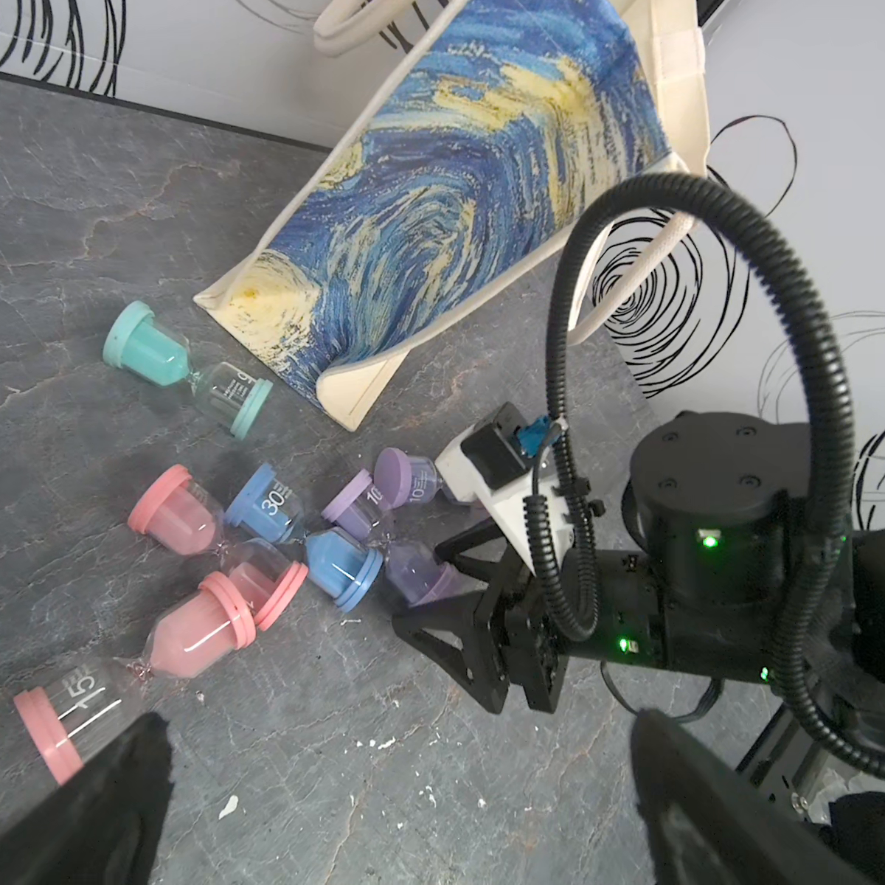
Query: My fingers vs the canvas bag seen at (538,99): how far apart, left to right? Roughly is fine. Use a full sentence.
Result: Seen from the wrist camera, the canvas bag seen at (538,99) is offset from the fingertips by 71 millimeters to the right.
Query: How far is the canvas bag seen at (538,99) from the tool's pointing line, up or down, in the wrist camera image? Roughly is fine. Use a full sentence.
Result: In the eye-in-hand camera, the up/down gap between the gripper's aim and the canvas bag seen at (538,99) is 122 millimeters up.
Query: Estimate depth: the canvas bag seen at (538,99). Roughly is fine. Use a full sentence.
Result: Seen from the camera, the canvas bag seen at (538,99) lies at a depth of 250 millimeters.
